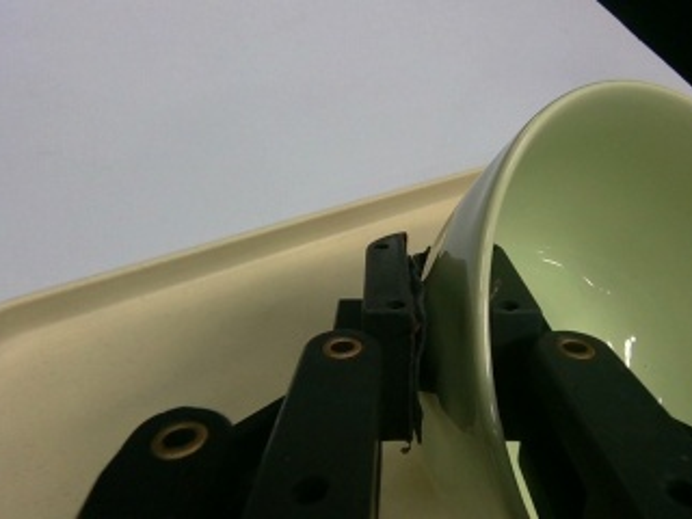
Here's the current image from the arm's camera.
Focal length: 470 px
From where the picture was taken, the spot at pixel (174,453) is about 5.6 cm away.
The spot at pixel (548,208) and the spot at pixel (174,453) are 13.7 cm apart.
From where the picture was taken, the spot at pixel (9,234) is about 18.6 cm away.
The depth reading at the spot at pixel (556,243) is 15.6 cm.
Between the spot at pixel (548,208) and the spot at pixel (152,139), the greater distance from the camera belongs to the spot at pixel (152,139).
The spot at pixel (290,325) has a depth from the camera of 18.9 cm.
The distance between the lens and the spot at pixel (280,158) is 24.1 cm.
